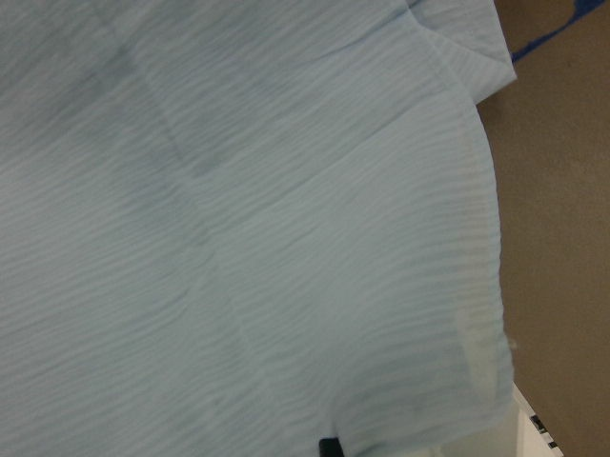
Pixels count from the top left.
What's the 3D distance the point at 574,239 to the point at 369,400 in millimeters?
179 millimetres.
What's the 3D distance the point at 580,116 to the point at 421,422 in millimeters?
196 millimetres.
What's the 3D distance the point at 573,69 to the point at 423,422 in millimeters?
208 millimetres.
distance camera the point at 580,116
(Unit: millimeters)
256 millimetres.
